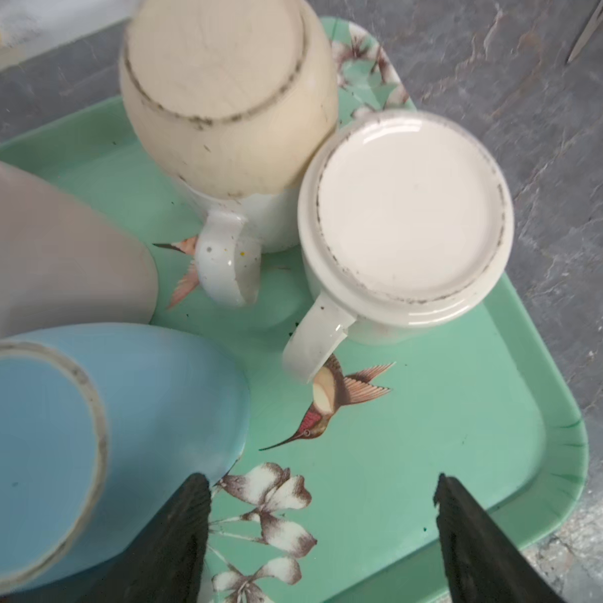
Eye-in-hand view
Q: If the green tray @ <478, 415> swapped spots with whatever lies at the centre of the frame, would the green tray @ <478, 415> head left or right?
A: Left.
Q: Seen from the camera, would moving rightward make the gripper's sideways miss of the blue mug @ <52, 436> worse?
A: Yes.
